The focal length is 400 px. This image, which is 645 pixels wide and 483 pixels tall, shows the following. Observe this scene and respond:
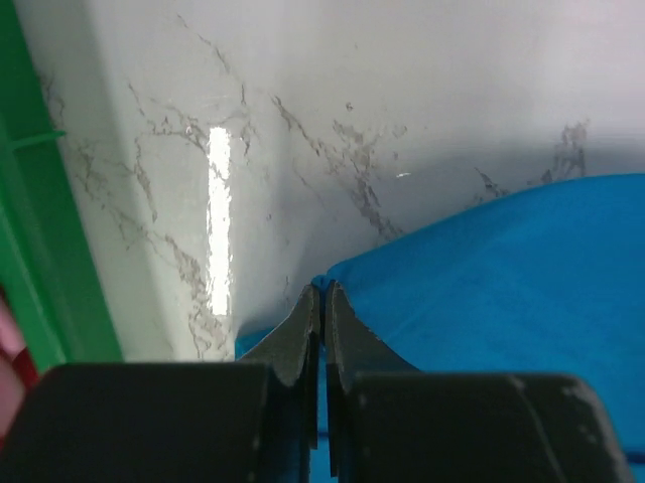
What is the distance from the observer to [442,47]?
16.6 cm

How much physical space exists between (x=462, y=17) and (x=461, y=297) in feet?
0.44

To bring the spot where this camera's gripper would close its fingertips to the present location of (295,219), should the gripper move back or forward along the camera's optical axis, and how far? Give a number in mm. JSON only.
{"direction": "forward", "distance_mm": 41}

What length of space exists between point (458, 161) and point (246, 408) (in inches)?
6.95

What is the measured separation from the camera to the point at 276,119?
0.17 meters

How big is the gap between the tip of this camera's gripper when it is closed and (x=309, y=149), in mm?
67

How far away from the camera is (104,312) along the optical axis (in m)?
0.19

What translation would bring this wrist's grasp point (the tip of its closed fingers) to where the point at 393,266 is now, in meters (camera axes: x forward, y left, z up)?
(0.048, -0.034, 0.007)

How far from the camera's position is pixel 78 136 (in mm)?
166

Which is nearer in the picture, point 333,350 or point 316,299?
point 333,350

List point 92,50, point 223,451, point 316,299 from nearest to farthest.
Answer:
point 223,451, point 316,299, point 92,50

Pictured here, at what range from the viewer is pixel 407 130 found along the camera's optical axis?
0.18 metres

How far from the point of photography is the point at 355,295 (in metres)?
0.20

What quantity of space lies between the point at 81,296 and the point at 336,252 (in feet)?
0.39

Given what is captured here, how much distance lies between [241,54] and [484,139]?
11.4cm

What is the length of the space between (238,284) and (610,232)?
197 millimetres

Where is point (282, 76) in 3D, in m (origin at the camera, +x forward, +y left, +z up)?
(0.165, 0.019, 0.070)

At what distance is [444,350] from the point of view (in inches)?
8.92

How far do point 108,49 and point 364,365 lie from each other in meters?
0.16

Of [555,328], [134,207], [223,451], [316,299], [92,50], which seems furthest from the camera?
[555,328]

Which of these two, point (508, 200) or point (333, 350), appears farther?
point (508, 200)

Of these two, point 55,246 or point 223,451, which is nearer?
point 223,451

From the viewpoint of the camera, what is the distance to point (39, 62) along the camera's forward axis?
0.15 metres

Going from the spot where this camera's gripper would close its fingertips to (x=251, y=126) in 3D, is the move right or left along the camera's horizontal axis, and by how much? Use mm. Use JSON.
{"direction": "left", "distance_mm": 32}

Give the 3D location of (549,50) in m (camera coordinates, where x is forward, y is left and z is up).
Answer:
(0.171, -0.097, 0.084)

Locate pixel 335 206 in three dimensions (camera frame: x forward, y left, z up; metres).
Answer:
(0.189, -0.003, 0.017)

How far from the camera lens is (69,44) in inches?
6.01
